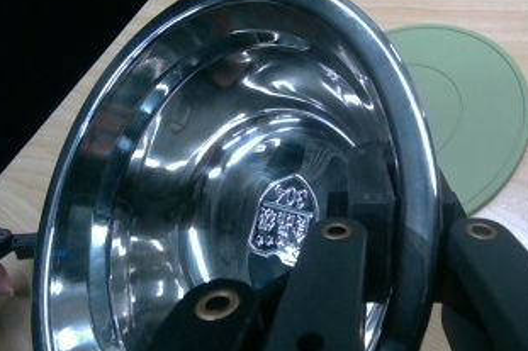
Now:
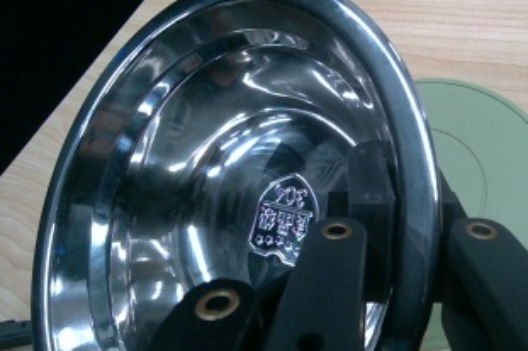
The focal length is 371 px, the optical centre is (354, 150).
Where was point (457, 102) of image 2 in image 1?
[443, 43]
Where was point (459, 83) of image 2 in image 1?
[445, 27]
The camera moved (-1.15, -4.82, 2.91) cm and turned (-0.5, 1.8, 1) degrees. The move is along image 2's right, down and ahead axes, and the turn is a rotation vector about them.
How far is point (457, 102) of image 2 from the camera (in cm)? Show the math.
Match in image 1: (443, 43)
Lens distortion: small
Without the rotation = (443, 43) rotated by (0.5, -1.8, -1) degrees = (429, 39)
Parallax in y = 39 - 102 = -63 px
Pixels from centre = 39 - 150 = -111 px
Depth = (focal length * move down - pixels from centre * move ahead) / parallax = (371 * (-4.82) - (-111) * 2.91) / (-63) = (-1788.22 - (-323.01)) / (-63) = -1465.21 / (-63) = 23.3 cm
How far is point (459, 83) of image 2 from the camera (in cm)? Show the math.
Match in image 1: (445, 27)
Lens distortion: small
Without the rotation = (445, 27) rotated by (0.5, -1.8, -1) degrees = (431, 23)
Parallax in y = 23 - 83 = -60 px
Pixels from centre = 23 - 150 = -127 px
Depth = (focal length * move down - pixels from centre * move ahead) / parallax = (371 * (-4.82) - (-127) * 2.91) / (-60) = (-1788.22 - (-369.57)) / (-60) = -1418.65 / (-60) = 23.6 cm
